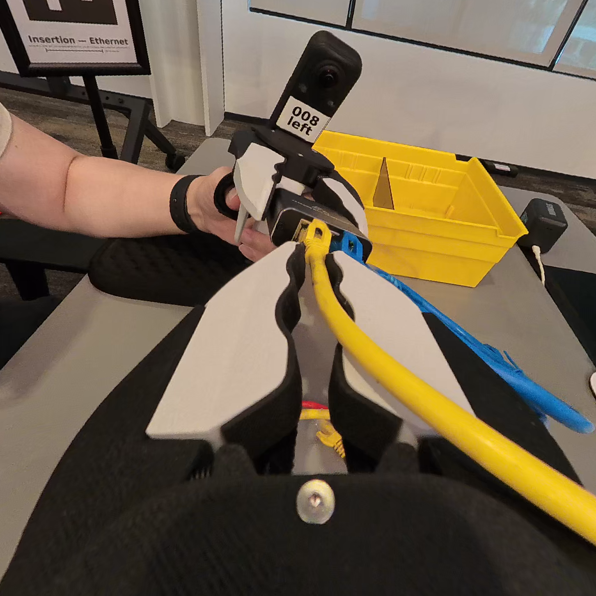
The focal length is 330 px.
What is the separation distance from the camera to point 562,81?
2211mm

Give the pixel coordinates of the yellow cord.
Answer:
(417,381)

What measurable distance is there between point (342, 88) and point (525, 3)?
2966 mm

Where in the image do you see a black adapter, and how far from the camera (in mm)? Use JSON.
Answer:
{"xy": [545, 223], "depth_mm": 468}

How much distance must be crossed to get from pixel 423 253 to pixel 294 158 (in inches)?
8.55

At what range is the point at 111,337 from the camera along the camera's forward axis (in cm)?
32.8

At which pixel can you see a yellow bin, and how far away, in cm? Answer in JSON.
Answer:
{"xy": [429, 219], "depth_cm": 34.7}

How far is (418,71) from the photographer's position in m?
2.293

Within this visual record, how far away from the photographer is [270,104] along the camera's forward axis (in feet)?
8.424

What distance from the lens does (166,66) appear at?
226.9 centimetres

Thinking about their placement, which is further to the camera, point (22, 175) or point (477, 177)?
point (477, 177)

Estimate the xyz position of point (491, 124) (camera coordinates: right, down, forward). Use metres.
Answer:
(1.585, -1.422, 2.472)

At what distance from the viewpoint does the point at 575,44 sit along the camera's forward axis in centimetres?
210.6

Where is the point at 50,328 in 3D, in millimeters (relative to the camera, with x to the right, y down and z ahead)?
(-228, 26, 328)

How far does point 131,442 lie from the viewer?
0.067 metres

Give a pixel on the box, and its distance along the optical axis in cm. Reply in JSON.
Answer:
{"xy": [289, 219], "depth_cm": 16.4}

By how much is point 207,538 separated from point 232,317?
5.3cm

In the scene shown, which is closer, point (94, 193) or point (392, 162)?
point (94, 193)

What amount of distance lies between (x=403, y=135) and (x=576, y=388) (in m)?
2.790

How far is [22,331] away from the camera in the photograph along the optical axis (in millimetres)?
471

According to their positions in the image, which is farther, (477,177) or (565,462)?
(477,177)
